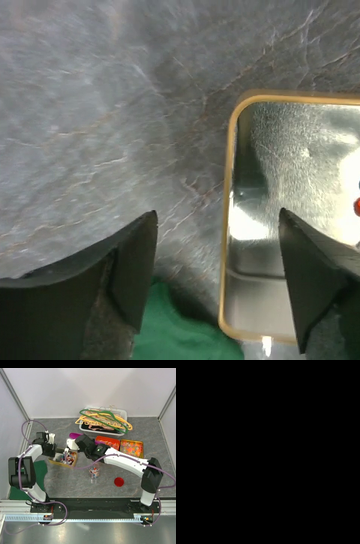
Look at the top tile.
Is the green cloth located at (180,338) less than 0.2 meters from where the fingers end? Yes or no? Yes.
